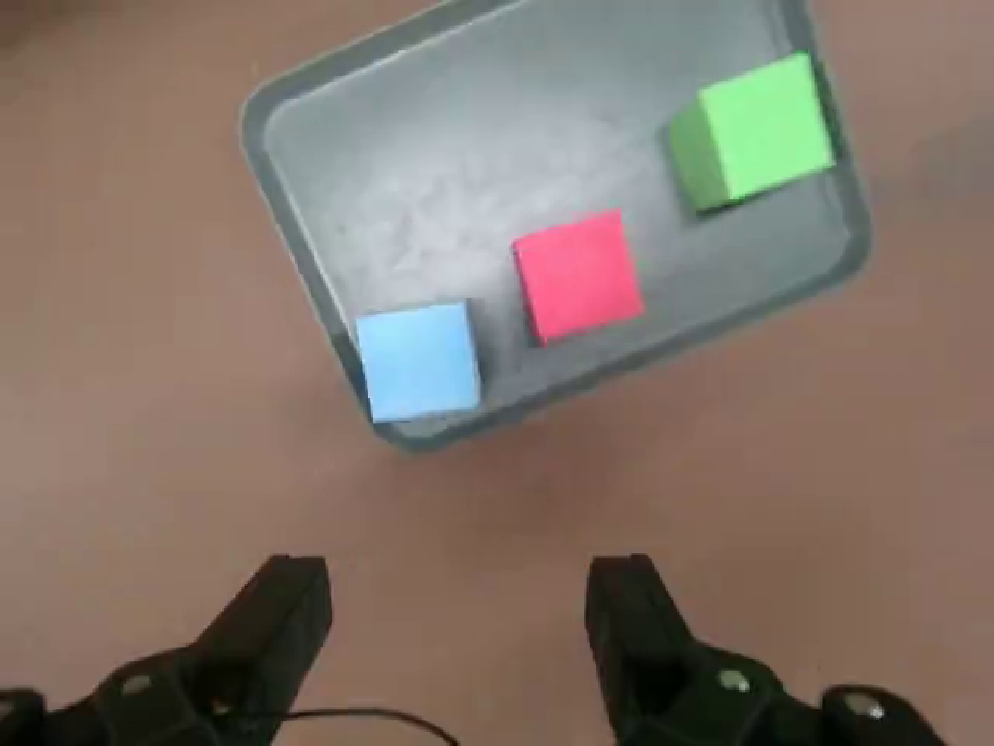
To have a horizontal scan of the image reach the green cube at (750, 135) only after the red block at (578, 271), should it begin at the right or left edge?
Left

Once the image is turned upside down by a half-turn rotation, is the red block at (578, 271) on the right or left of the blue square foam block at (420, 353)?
Left

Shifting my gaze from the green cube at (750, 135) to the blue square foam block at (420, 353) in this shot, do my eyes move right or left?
Left

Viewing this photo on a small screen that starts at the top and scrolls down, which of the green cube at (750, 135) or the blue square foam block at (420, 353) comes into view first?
The green cube

